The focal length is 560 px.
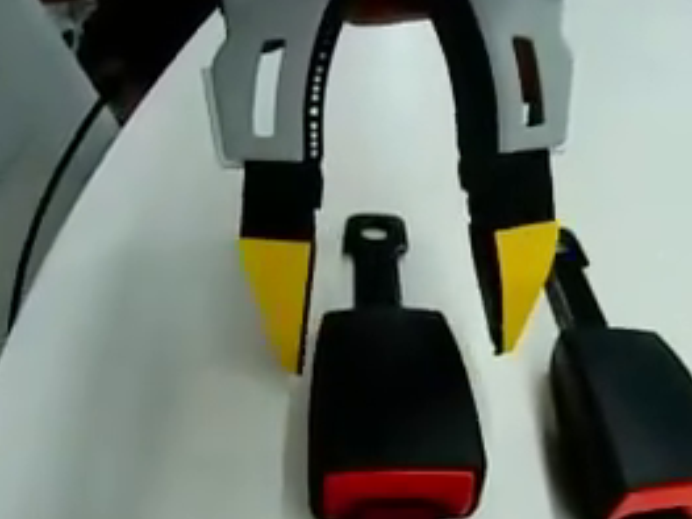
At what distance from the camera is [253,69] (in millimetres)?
149

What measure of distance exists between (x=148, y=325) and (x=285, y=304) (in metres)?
0.087

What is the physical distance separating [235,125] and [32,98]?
263 mm

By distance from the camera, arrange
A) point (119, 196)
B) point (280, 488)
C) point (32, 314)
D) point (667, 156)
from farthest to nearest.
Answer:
point (667, 156) → point (119, 196) → point (32, 314) → point (280, 488)

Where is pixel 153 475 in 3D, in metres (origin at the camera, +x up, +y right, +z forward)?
(-0.070, -0.067, 0.171)

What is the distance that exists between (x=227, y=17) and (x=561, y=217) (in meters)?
0.210

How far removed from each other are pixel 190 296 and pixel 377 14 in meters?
0.138

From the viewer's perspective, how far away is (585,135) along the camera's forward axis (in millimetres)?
371

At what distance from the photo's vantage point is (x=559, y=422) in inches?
7.11

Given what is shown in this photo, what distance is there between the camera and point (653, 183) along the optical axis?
328 millimetres

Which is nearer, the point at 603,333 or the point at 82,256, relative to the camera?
the point at 603,333

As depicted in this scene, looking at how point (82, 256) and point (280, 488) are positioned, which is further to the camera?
point (82, 256)

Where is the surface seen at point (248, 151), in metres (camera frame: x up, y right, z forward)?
(0.031, -0.027, 0.155)

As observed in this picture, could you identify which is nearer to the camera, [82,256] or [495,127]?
[495,127]

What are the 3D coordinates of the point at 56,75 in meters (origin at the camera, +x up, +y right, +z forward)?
(0.136, -0.198, 0.335)

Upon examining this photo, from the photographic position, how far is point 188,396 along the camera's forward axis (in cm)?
19.7

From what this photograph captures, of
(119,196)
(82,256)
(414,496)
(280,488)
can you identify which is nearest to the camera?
(414,496)

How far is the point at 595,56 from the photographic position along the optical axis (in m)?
0.535

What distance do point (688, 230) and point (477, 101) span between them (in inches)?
8.17

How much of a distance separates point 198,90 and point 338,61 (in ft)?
0.393

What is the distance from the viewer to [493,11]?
15.0 cm

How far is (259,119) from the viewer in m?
0.153

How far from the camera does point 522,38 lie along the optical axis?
6.03 inches
